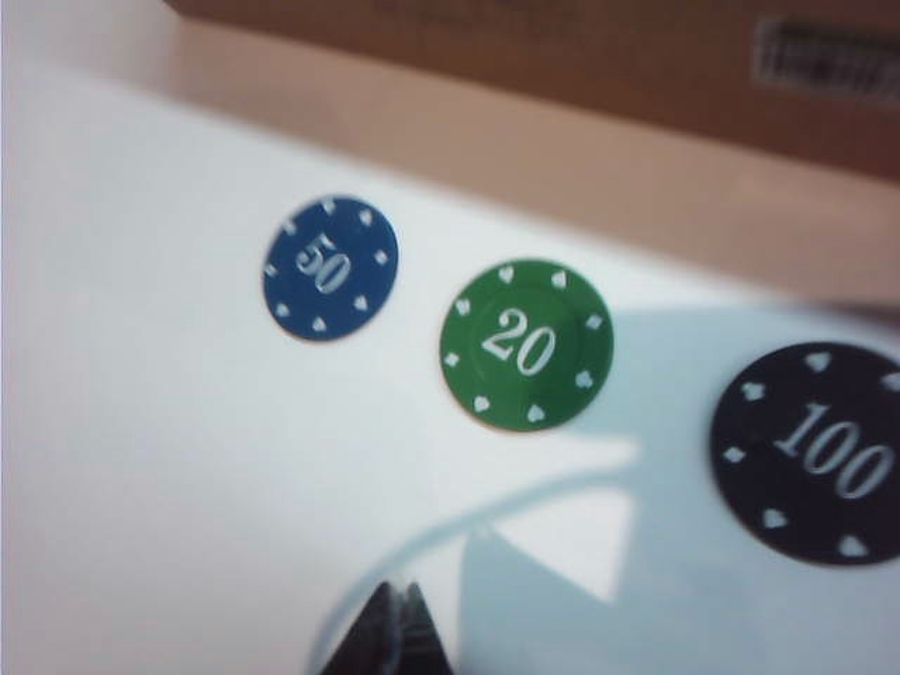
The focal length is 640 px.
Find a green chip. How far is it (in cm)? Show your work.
Location: (526, 336)
Opposite edges: (440, 345), (612, 345)
Apparent size = 612 − 440 = 172 px
Actual size ≈ 3.8 cm
Depth = focal length × actual size ÷ apparent size = 640 × 3.8 ÷ 172 = 14.1 cm
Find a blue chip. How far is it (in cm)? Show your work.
Location: (329, 270)
Opposite edges: (299, 335), (362, 202)
Apparent size = √((362 − 299)² + (335 − 202)²) = 147 px
Actual size ≈ 3.7 cm
Depth = focal length × actual size ÷ apparent size = 640 × 3.7 ÷ 147 = 16.1 cm
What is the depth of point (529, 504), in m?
0.130
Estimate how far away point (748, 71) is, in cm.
10.9
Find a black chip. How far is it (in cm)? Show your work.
Location: (805, 436)
Opposite edges: (805, 343), (805, 560)
Apparent size = 560 − 343 = 217 px
Actual size ≈ 3.8 cm
Depth = focal length × actual size ÷ apparent size = 640 × 3.8 ÷ 217 = 11.2 cm
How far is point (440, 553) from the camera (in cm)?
13.5
